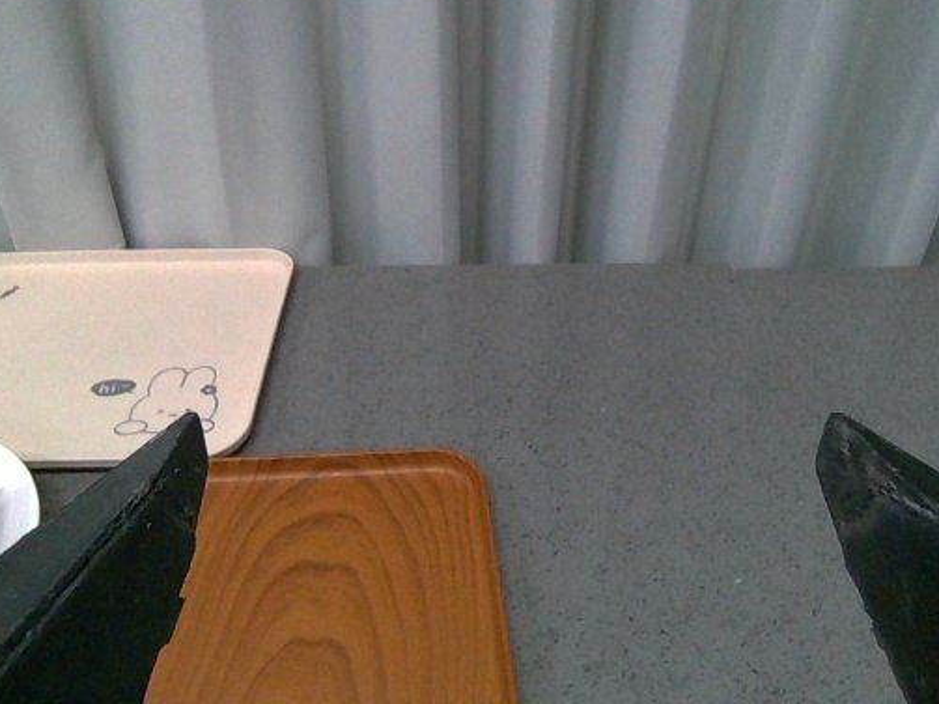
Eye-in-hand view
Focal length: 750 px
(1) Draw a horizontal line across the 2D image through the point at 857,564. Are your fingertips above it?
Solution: Yes.
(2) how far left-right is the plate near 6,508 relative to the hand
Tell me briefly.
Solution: Looks like 255 millimetres to the left.
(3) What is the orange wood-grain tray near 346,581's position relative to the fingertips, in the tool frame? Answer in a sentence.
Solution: The orange wood-grain tray near 346,581 is 57 millimetres to the left, 282 millimetres down and 187 millimetres forward.
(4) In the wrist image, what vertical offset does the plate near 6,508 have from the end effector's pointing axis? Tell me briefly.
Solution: Should be 263 millimetres down.
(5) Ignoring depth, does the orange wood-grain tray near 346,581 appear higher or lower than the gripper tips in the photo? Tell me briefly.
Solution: In the photo, the orange wood-grain tray near 346,581 appears lower than the gripper tips.
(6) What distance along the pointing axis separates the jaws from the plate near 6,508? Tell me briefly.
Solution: The plate near 6,508 is 219 millimetres ahead.
